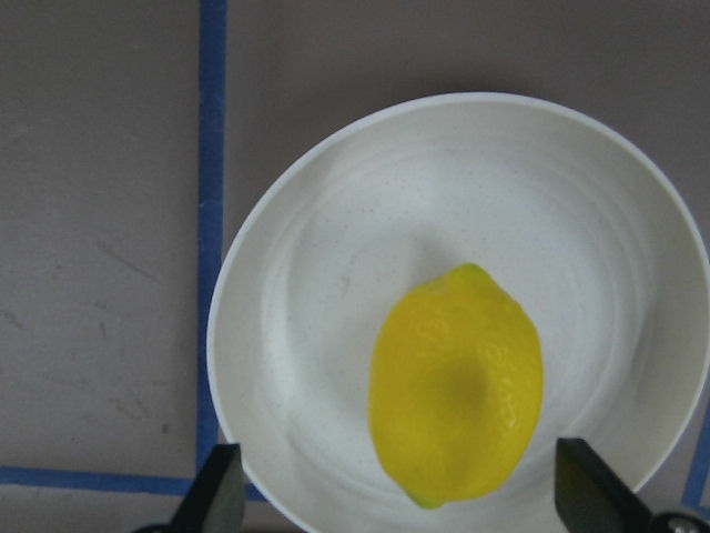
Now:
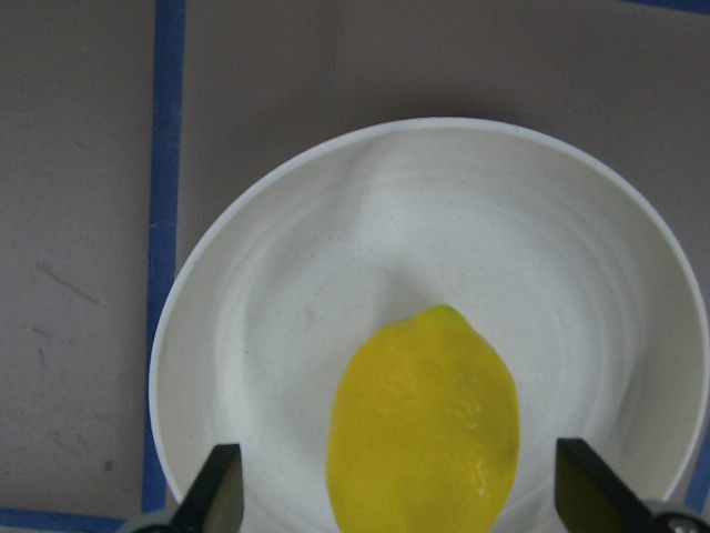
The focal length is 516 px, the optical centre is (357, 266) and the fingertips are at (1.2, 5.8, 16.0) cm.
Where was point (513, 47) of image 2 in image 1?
[523, 25]
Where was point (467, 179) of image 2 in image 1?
[486, 150]
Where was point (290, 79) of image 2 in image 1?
[321, 66]
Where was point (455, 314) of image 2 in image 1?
[480, 272]
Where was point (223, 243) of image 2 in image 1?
[270, 216]
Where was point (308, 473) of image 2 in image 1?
[347, 429]
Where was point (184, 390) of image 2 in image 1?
[236, 353]
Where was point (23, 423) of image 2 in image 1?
[87, 392]
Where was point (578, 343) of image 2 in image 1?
[593, 299]
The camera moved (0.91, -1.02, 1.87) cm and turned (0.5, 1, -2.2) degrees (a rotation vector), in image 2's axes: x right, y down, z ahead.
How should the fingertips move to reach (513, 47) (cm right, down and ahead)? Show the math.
Same point in image 1: (523, 25)
Lens distortion: small
With the camera's turn undone = (523, 25) rotated by (-0.5, -1, 2.2) degrees = (521, 38)
Parallax in y = 38 - 47 = -9 px, too small to triangulate
Estimated depth ≈ 17.8 cm
Right of the camera = (x - centre x) × depth / focal length = (513 - 357) × 17.8 / 516 = 5.4 cm
Down from the camera = (y - centre y) × depth / focal length = (47 - 266) × 17.8 / 516 = -7.6 cm
From the fingertips = (right, down, depth) - fingertips = (5.4, -7.6, 17.8) - (1.2, 5.8, 16.0) = (4.2, -13.4, 1.8) cm
Between the fingers? no
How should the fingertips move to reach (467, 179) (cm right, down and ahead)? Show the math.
Same point in image 1: (486, 150)
Lens distortion: small
With the camera's turn undone = (486, 150) rotated by (-0.5, -1, 2.2) degrees = (480, 160)
Parallax in y = 160 - 179 = -19 px
Pixels from centre = 160 - 266 = -106 px
Depth = (focal length × move down - pixels from centre × move ahead) / parallax = (516 × (-1.02) - (-106) × 1.87) / (-19) = (-526.32 - (-198.22)) / (-19) = -328.1 / (-19) = 17.3 cm
Right of the camera = (x - centre x) × depth / focal length = (467 - 357) × 17.3 / 516 = 3.7 cm
Down from the camera = (y - centre y) × depth / focal length = (179 - 266) × 17.3 / 516 = -2.9 cm
From the fingertips = (right, down, depth) - fingertips = (3.7, -2.9, 17.3) - (1.2, 5.8, 16.0) = (2.5, -8.7, 1.3) cm
Between the fingers? no
